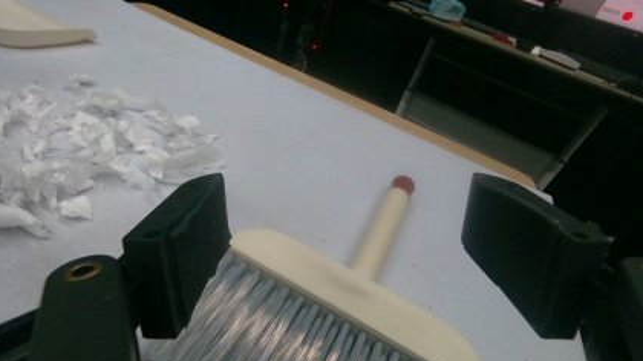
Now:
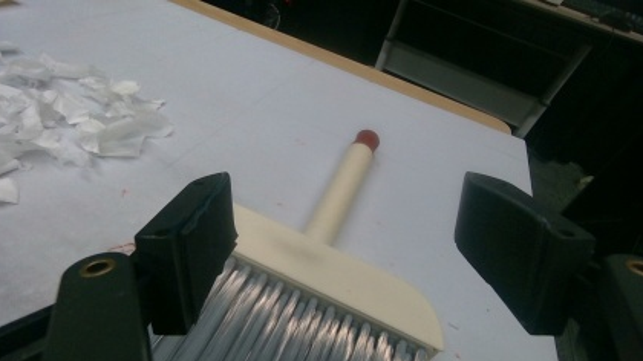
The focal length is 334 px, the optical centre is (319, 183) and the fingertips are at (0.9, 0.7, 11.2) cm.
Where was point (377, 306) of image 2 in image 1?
[423, 346]
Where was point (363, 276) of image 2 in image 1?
[408, 314]
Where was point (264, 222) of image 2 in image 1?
[312, 255]
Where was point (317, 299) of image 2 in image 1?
[366, 333]
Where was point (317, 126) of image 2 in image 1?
[356, 168]
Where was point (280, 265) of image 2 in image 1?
[330, 297]
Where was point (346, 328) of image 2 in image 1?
out of view
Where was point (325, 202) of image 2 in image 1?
[366, 240]
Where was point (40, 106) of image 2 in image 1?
[115, 133]
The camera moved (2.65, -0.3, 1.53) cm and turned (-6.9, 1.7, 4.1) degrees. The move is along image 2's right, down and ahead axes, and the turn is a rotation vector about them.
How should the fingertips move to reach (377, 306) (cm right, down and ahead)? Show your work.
Match in image 1: (423, 346)
Lens distortion: small
With the camera's turn undone = (423, 346) rotated by (6.9, -1.7, -4.1) degrees = (417, 291)
Parallax in x = 417 − 377 = 40 px
Pixels from centre = 417 − 319 = 98 px
Depth = (focal length × move right − pixels from centre × move ahead) / parallax = (334 × 2.65 − 98 × 1.53) / 40 = (885.1 − 149.94) / 40 = 735.16 / 40 = 18.4 cm
Right of the camera = (x − centre x) × depth / focal length = (377 − 319) × 18.4 / 334 = 3.2 cm
Down from the camera = (y − centre y) × depth / focal length = (306 − 183) × 18.4 / 334 = 6.8 cm
Offset = (right, down, depth) − fingertips = (3.2, 6.8, 18.4) − (0.9, 0.7, 11.2) = (2.3, 6.1, 7.2) cm
Would closing now pinch that exact spot? no
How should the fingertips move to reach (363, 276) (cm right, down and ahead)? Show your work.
Match in image 1: (408, 314)
Lens distortion: small
With the camera's turn undone = (408, 314) rotated by (6.9, -1.7, -4.1) degrees = (402, 263)
Parallax in x = 402 − 363 = 39 px
Pixels from centre = 402 − 319 = 83 px
Depth = (focal length × move right − pixels from centre × move ahead) / parallax = (334 × 2.65 − 83 × 1.53) / 39 = (885.1 − 126.99) / 39 = 758.11 / 39 = 19.4 cm
Right of the camera = (x − centre x) × depth / focal length = (363 − 319) × 19.4 / 334 = 2.6 cm
Down from the camera = (y − centre y) × depth / focal length = (276 − 183) × 19.4 / 334 = 5.4 cm
Offset = (right, down, depth) − fingertips = (2.6, 5.4, 19.4) − (0.9, 0.7, 11.2) = (1.7, 4.7, 8.2) cm
Would closing now pinch that exact spot? no
